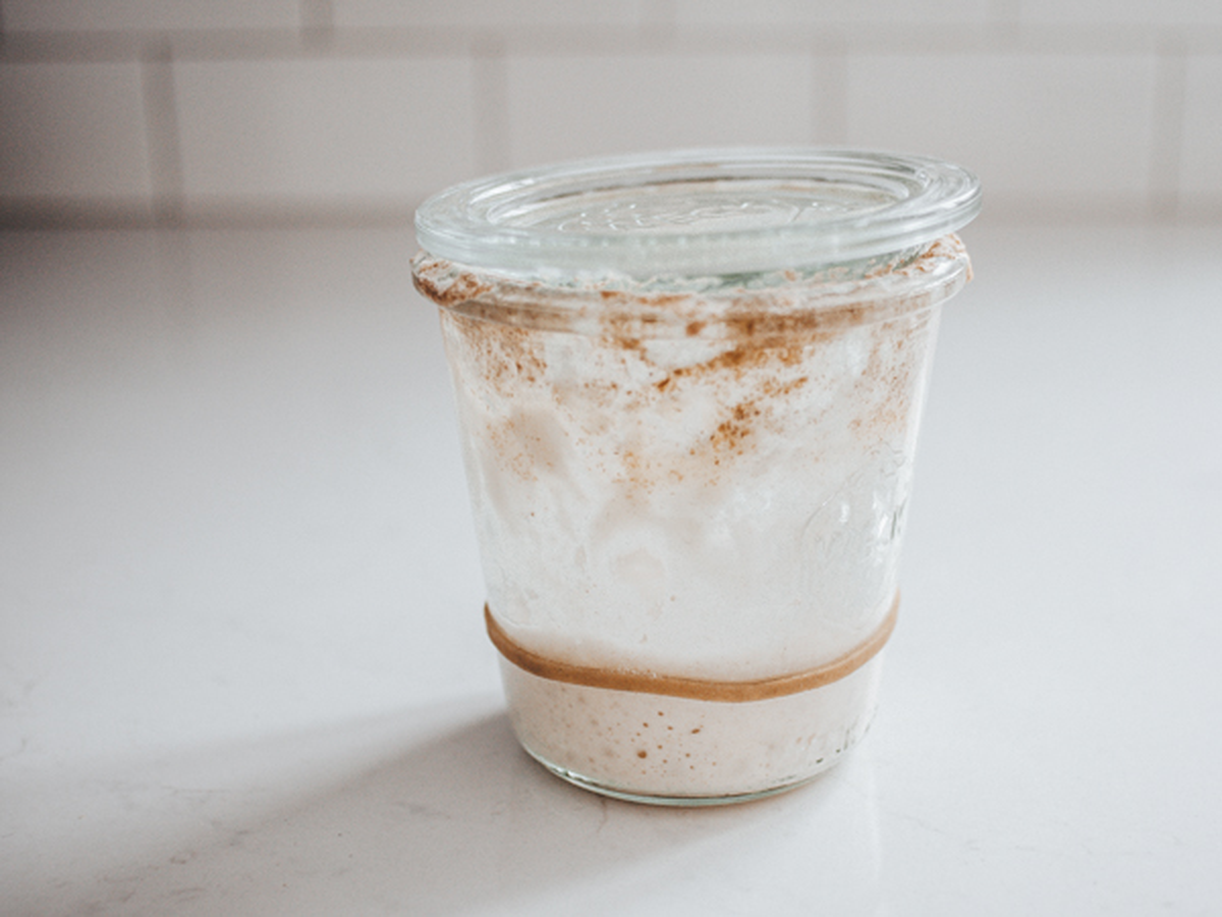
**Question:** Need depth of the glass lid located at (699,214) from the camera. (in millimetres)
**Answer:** 365 millimetres.

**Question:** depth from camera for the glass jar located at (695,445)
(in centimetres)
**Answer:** About 32.7 centimetres.

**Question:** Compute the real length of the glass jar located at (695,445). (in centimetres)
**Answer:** Somewhere around 11.8 centimetres.

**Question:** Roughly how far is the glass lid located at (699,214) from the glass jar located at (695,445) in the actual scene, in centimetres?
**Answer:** Around 5.9 centimetres, point to point.

